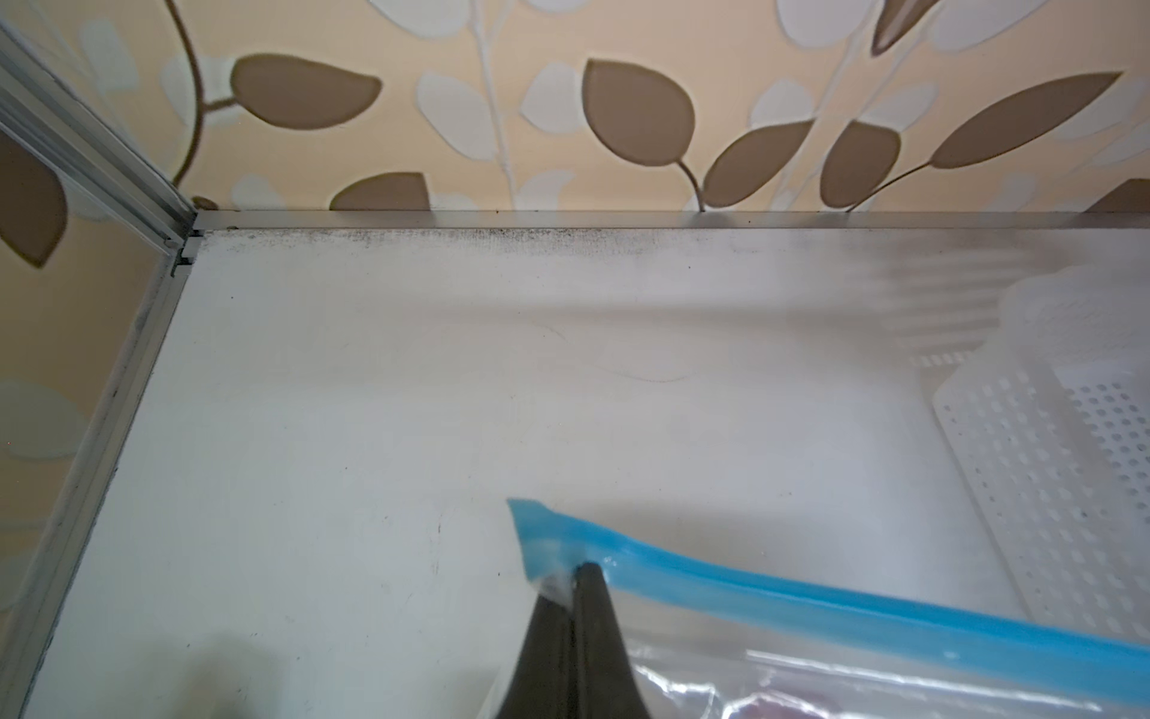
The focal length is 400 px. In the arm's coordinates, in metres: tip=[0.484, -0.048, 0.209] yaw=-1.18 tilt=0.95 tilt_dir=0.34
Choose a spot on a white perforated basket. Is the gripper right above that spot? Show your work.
White perforated basket: pixel (1044, 405)
Going straight down, the gripper lands at: (551, 587)
Gap right in the image ≈ 0.266 m
Gap up in the image ≈ 0.079 m
Image right, in the arm's axes = (cos(yaw), sin(yaw)) = (cos(-1.18), sin(-1.18)) = (0.381, -0.925)
Image up, in the arm's axes = (-sin(yaw), cos(yaw)) = (0.925, 0.381)
Move = gap right · image right + gap up · image up = 0.266 · (0.381, -0.925) + 0.079 · (0.925, 0.381) = (0.174, -0.216) m
Target = tip + move = (0.484, -0.048) + (0.174, -0.216) = (0.658, -0.264) m
Distance to move = √(0.174² + (-0.216)²) = 0.277 m
Lined up (within 0.02 m)? 0.277 ≥ 0.02, so no
